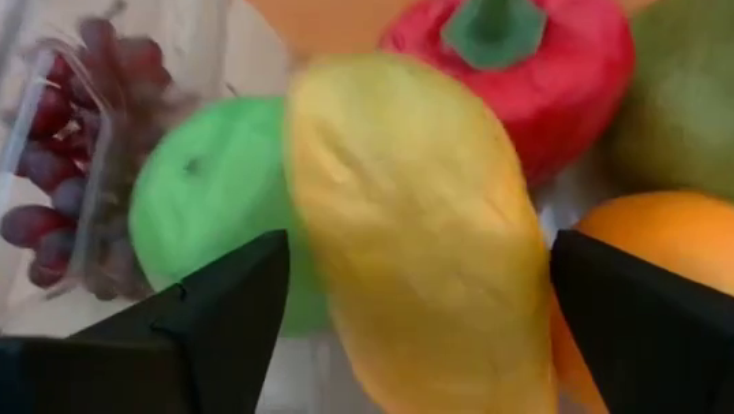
1. If you counted objects on each side of the photo's vertical midline, which side's count, right or left, would leave out the red pepper at pixel (524, 38)? Return JSON.
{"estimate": "left"}
2. Would lifting the red pepper at pixel (524, 38) straight up in the picture leave it on the left side of the image? Return JSON.
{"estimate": "no"}
3. If the yellow fruit at pixel (414, 223) is towed to the left on screen, is it being pulled toward the green apple at pixel (210, 208)? Return JSON.
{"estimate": "yes"}
4. If you trim the photo inward from its right edge, which gets cut off first, the green apple at pixel (210, 208) or the yellow fruit at pixel (414, 223)? Return JSON.
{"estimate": "the yellow fruit"}
5. If a scanner read this picture from top to bottom, which of the green apple at pixel (210, 208) or the red pepper at pixel (524, 38) would get scanned last? Return JSON.
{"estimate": "the green apple"}
